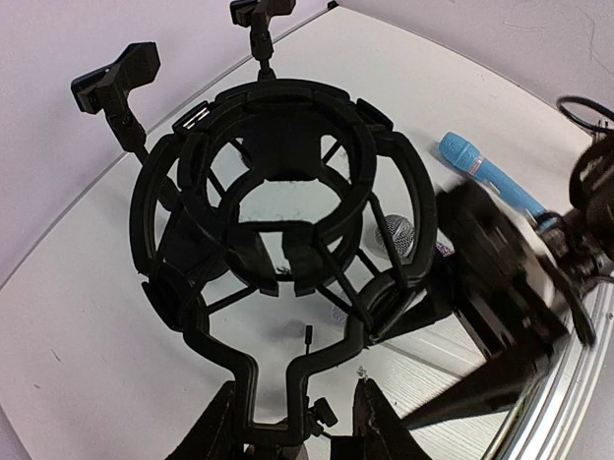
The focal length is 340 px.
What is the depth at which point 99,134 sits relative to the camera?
0.48 meters

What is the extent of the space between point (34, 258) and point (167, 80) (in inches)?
15.63

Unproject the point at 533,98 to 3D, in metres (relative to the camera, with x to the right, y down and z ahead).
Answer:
(0.501, -0.286, 0.582)

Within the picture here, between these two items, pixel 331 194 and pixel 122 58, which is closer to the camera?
pixel 122 58

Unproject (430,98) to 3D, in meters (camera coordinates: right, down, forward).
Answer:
(0.233, -0.245, 0.567)

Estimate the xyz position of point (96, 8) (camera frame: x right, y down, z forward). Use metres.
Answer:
(-0.301, -0.318, 0.341)

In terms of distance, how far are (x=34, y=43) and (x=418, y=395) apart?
26.27 inches

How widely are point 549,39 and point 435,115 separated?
13.59 inches

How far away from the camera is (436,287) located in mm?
202

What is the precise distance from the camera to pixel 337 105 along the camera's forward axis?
108 mm

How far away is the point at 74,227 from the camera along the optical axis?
45.8 centimetres

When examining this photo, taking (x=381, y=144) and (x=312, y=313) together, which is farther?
(x=312, y=313)

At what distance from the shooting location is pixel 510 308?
159mm

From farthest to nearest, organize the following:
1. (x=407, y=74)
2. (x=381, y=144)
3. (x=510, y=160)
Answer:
(x=407, y=74) → (x=510, y=160) → (x=381, y=144)

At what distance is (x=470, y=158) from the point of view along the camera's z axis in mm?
460

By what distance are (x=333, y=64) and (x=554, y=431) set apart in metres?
0.72

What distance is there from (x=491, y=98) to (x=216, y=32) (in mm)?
563

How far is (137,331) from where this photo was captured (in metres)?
0.39

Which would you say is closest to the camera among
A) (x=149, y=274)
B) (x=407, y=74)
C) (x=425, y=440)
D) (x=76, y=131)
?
(x=149, y=274)

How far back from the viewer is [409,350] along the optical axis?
367mm

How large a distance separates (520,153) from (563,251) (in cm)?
43.0

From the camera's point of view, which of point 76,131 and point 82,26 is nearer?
point 82,26

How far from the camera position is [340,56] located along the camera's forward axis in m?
0.63
